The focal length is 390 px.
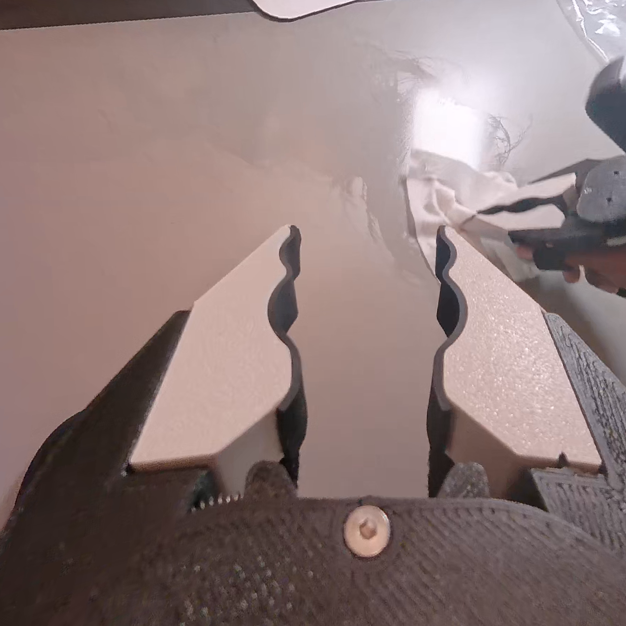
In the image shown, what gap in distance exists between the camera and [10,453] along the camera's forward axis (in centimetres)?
28.6

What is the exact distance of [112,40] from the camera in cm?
38.4

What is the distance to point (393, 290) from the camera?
1.080ft

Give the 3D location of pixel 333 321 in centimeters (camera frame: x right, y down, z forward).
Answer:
(2.1, 0.3, 31.9)

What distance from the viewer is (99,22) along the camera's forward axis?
0.39 meters

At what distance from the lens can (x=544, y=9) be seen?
458 mm

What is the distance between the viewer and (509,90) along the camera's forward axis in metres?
0.41

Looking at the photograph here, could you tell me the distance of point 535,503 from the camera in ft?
0.19

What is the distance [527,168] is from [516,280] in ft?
0.46

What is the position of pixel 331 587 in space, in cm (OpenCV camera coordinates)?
(0.3, 3.1, 5.0)

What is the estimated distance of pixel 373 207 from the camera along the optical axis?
1.151ft

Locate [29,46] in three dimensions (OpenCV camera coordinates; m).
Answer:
(-0.256, -0.251, 0.374)

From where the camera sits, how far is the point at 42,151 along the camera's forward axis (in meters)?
0.34
